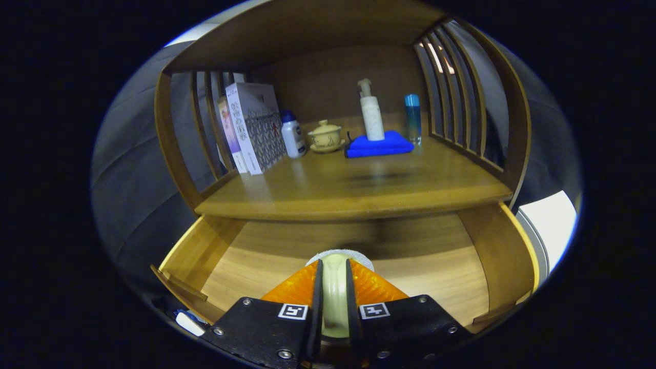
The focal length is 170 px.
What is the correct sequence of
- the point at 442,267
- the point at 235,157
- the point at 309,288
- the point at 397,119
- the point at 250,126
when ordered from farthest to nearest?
the point at 397,119, the point at 235,157, the point at 250,126, the point at 442,267, the point at 309,288

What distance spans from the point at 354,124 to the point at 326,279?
0.450 meters

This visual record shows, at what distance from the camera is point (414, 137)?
0.358 metres

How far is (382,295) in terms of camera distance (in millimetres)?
74

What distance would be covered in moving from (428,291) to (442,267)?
47mm

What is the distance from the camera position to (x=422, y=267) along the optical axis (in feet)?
0.629

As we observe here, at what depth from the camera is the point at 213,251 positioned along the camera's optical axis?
0.835 ft

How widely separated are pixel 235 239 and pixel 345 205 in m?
0.286

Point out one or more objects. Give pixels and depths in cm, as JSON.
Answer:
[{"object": "saucer", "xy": [327, 148], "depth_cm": 37.7}, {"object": "countertop stand upright books", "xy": [253, 128], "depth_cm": 31.0}, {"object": "white pump bottle", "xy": [372, 112], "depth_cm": 34.2}, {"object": "folded blue cloth", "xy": [379, 144], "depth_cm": 31.7}, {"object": "open wooden drawer", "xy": [430, 261], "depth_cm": 19.5}, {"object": "blue tube", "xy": [413, 117], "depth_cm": 32.4}]

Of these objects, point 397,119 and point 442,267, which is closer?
point 442,267

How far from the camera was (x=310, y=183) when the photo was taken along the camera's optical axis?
0.834 feet

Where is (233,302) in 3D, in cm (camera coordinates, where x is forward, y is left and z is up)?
(17.0, 15.5, -20.2)

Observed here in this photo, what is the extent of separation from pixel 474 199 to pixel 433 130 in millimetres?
340

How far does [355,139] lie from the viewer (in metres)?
0.387

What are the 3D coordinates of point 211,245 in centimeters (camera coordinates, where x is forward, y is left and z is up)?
(25.4, 24.1, -12.5)

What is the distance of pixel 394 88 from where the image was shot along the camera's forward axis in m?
0.358

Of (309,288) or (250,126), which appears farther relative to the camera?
(250,126)

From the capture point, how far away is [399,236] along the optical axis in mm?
256
